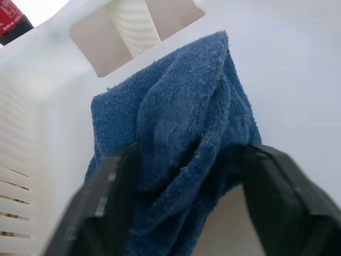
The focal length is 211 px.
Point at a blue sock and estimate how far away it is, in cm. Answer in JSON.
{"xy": [176, 118], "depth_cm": 8.4}
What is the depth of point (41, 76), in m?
0.162
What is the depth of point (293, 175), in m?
0.066
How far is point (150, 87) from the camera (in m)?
0.107
